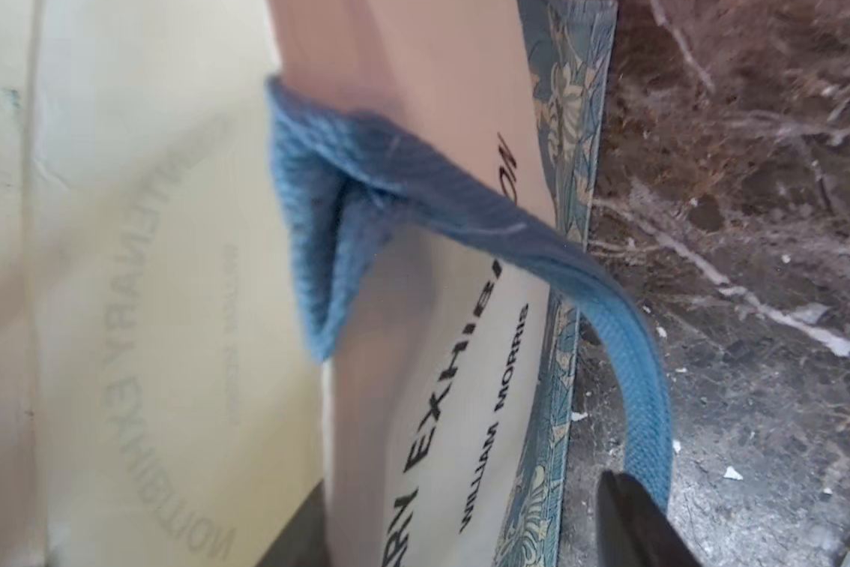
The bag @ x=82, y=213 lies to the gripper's left.
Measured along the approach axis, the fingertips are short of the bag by 0.112 m.
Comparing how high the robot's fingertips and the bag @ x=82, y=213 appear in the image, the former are lower.
